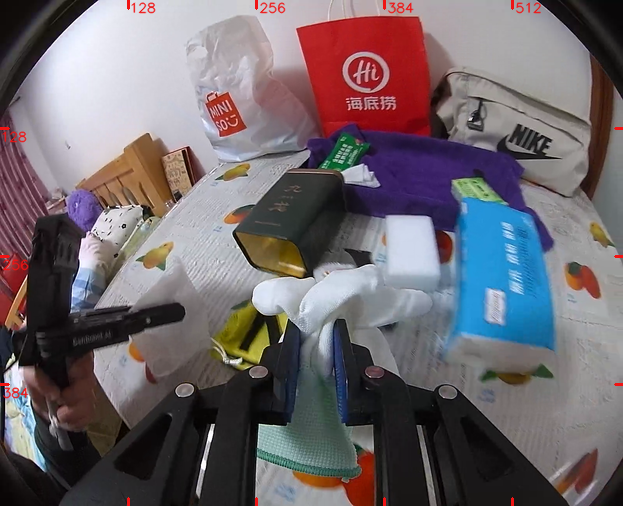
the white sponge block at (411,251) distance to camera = 212 mm.
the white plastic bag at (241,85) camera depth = 333 mm.
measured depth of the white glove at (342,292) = 118 mm.
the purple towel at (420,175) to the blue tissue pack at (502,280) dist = 251 mm.
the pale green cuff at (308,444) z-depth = 88 mm.
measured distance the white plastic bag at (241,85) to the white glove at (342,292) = 430 mm.
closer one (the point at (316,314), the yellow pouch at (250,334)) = The point at (316,314).
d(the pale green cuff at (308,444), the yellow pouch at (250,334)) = 128 mm.
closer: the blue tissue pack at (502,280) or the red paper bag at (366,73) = The blue tissue pack.
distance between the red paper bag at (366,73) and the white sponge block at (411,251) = 353 mm.
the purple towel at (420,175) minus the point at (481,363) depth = 190 mm.
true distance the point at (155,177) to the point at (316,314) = 987 mm.
